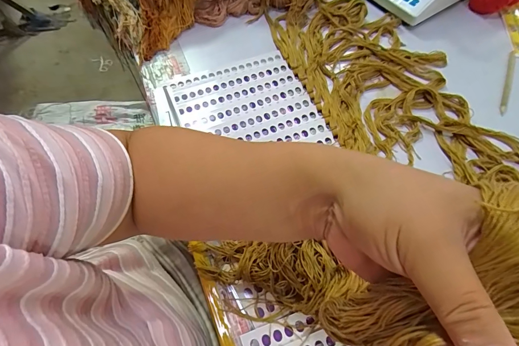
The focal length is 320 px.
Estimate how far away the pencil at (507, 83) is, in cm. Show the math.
Opposite edges: (514, 50), (502, 115)
Physical size across the line of sight ≈ 11.3 cm
Apparent size = √((514 - 502)² + (115 - 50)²) = 66 px
Depth = focal length × physical size / apparent size = 320 × 11.3 / 66 = 54.8 cm
